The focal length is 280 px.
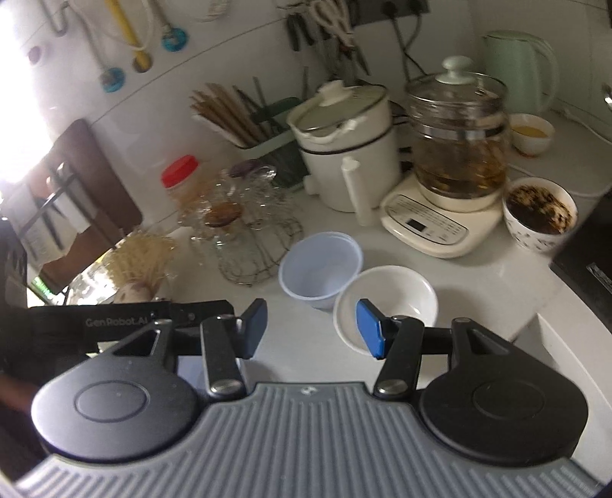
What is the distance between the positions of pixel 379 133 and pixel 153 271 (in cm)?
43.9

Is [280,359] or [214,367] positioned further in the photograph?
[280,359]

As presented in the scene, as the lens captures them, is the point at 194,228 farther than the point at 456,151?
Yes

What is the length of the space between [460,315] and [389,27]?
0.672m

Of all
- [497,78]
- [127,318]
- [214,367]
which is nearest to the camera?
[214,367]

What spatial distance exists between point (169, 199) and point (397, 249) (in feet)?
1.743

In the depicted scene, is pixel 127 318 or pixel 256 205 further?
pixel 256 205

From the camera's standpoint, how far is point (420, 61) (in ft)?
2.075

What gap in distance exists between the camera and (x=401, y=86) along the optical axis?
659mm

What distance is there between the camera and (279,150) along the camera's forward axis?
55.0 centimetres

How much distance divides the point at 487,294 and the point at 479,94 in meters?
0.251

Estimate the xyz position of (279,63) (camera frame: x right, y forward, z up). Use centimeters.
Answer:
(-6.7, 53.8, 37.9)

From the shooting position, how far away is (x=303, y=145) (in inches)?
17.51

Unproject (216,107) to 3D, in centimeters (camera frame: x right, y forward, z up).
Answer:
(-17.8, 48.0, 24.3)

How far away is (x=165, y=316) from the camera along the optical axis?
137mm

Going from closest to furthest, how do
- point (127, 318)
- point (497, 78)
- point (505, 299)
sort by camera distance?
point (127, 318) < point (505, 299) < point (497, 78)

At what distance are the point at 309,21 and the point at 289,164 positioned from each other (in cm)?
31.2

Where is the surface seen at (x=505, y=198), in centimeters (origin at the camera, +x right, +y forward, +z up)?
(27.4, 32.6, 5.2)

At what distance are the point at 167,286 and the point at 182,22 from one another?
0.527 metres

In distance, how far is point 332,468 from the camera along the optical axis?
34 millimetres

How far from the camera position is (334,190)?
1.560 ft

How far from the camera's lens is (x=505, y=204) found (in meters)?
0.320

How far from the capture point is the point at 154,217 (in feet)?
2.100
